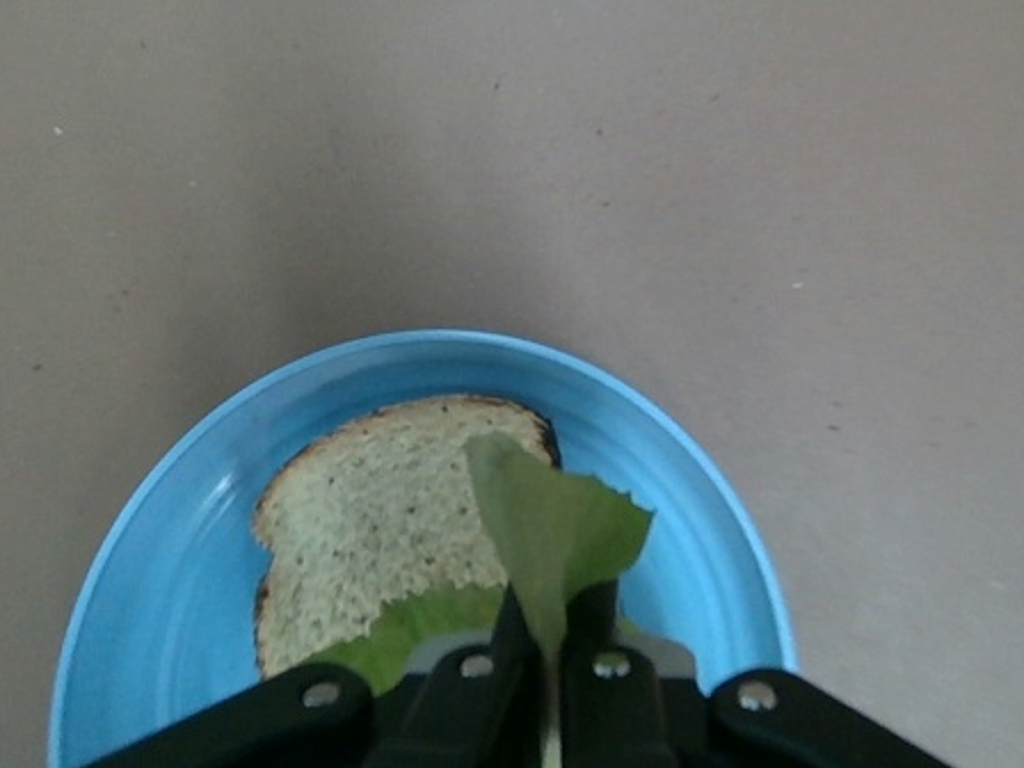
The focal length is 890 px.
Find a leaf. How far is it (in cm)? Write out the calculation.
Position in the image: (565, 531)
Edge pixels: (471, 479), (598, 584)
Size in the image = √((598 − 471)² + (584 − 479)²) = 165 px
Physical size ≈ 2.8 cm
Distance = focal length × physical size / size in the image = 890 × 2.8 / 165 = 15.1 cm
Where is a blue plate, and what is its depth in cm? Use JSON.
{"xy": [158, 638], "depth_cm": 24.2}
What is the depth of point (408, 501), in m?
0.243
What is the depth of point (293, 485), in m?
0.248
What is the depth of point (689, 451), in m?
0.246
